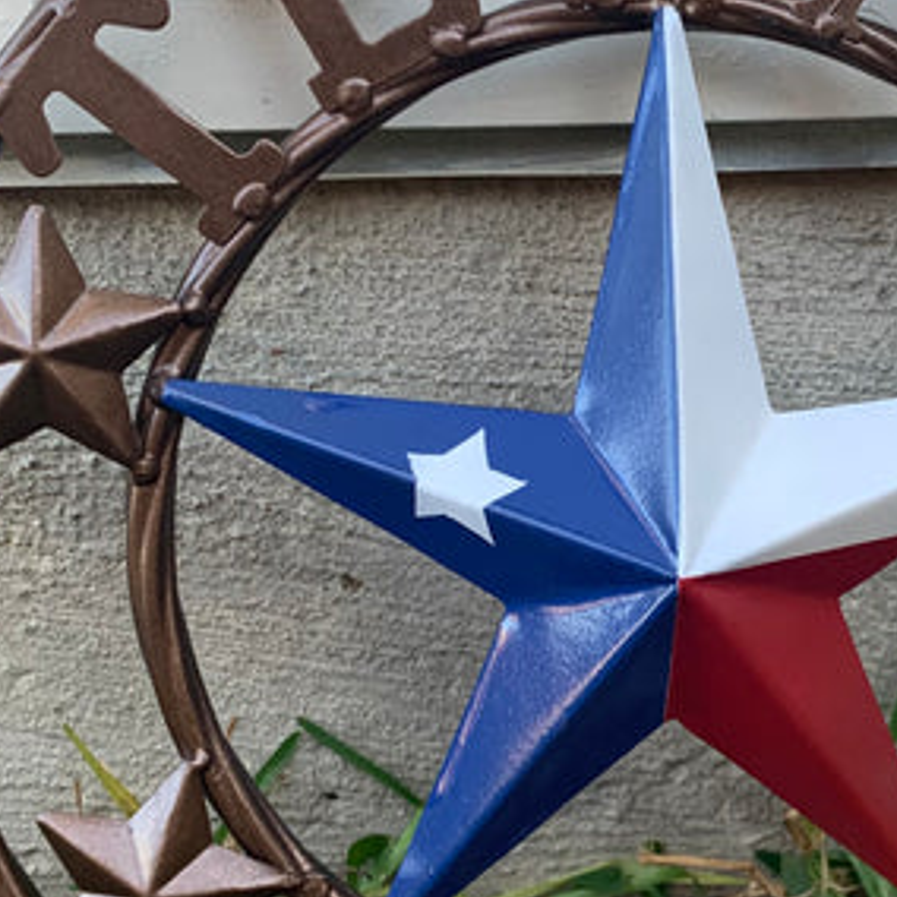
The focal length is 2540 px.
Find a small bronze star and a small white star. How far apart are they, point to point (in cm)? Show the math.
Small bronze star: at (42, 349), depth ≈ 96.0 cm
Small white star: at (462, 484), depth ≈ 96.3 cm
Offset across the image ≈ 16.6 cm
Depth offset = 96.3 - 96.0 = 0.3 cm
Straight-line distance = sqrt(offset across the image^2 + depth offset^2) = sqrt(16.6^2 + 0.3^2) = 16.6 cm
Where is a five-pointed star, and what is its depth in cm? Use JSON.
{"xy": [664, 532], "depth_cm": 96.6}
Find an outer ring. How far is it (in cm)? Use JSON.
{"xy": [585, 23], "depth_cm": 100.4}
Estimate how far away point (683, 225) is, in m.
0.970
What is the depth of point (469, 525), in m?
0.963
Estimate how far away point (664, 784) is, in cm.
119.0
